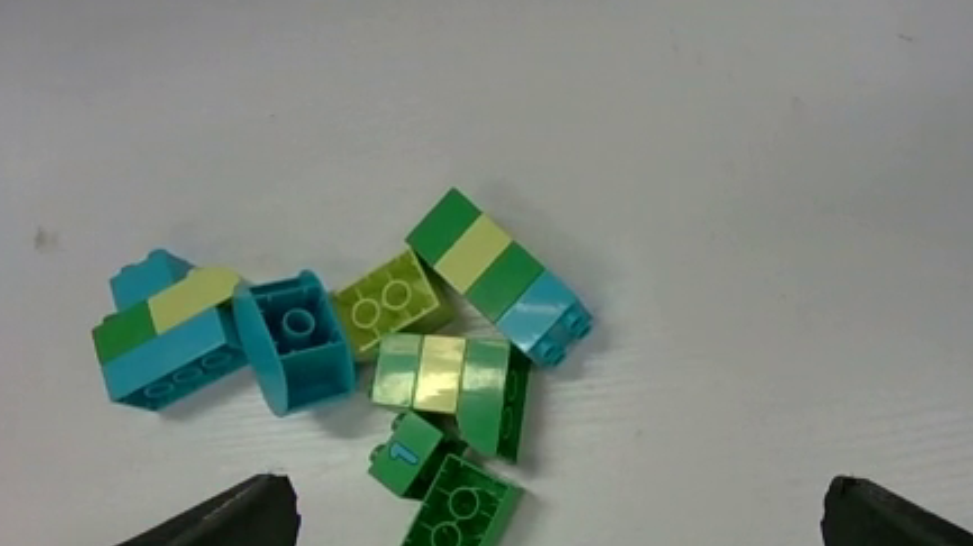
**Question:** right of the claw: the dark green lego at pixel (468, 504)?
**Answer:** Nope

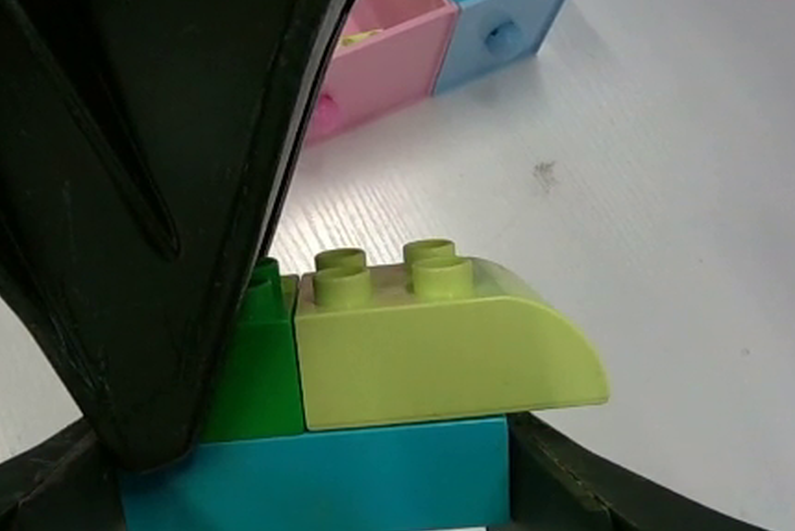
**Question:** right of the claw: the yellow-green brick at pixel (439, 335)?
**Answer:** Yep

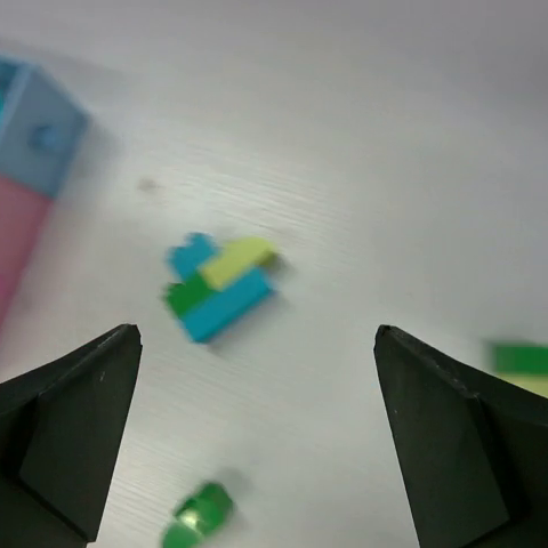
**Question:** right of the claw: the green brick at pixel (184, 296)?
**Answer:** Nope

